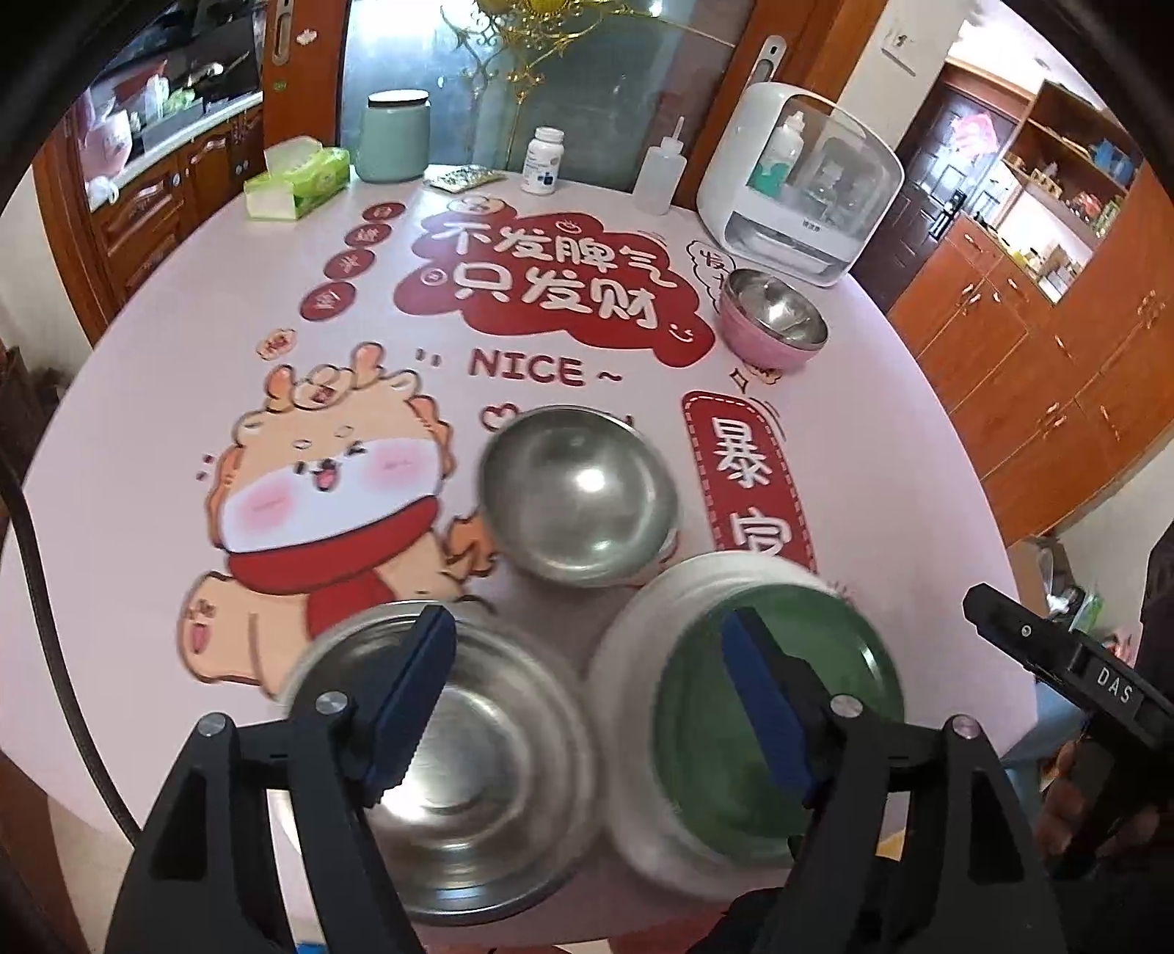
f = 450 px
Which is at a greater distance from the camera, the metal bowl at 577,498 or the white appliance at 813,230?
The white appliance
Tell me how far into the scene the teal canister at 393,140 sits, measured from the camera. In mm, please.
437 millimetres
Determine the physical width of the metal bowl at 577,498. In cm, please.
11 centimetres
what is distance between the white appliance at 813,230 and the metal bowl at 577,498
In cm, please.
57 centimetres
